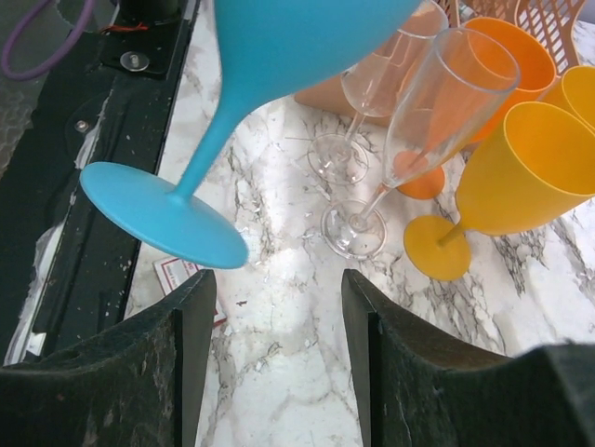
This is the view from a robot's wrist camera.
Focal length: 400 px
The straight-line distance between the surface at x=268, y=130 and the surface at x=362, y=105 is 0.135 m.
In this image, the depth of the surface at x=557, y=225 is roughly 0.474 m.
Seen from the camera, the surface at x=535, y=341 lies at a depth of 0.394 m.
From the viewpoint of this photo, the surface at x=152, y=325 is 0.091 m away.
Of the two, the surface at x=171, y=75 and the surface at x=362, y=105, the one nearest the camera is the surface at x=362, y=105.
